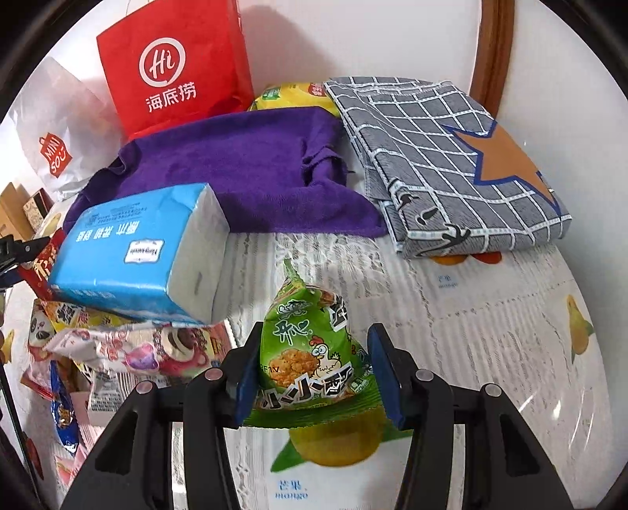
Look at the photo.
**how far the purple fleece cloth at (243, 164) from the desk at (490, 313)
Give it in inches. No need to be exact.**
I get 11 inches.

**how far the point at (170, 263) from the cartoon chicken at (325, 367)
Give it in inches. No need to be exact.**
I get 4 inches.

**how far the point at (473, 196) from the point at (462, 346)
Give it in inches. No need to be exact.**
I get 5 inches.

**how far the point at (124, 270) from the point at (415, 205)
Give it in inches. No need to be exact.**
I get 7 inches.

**how far the point at (390, 223) from the point at (294, 327)
Give it in inches. No need to be exact.**
I get 5 inches.

**depth of the desk at (490, 313)
Give it in inches. No need to be exact.**
Around 6 inches.

**In terms of depth, which comes first from the camera: the purple fleece cloth at (243, 164) or the cartoon chicken at (325, 367)?**
Closer: the cartoon chicken

**Can you tell how far the point at (462, 346) is from the camera in inches? No need to be exact.**
It's roughly 5 inches from the lens.

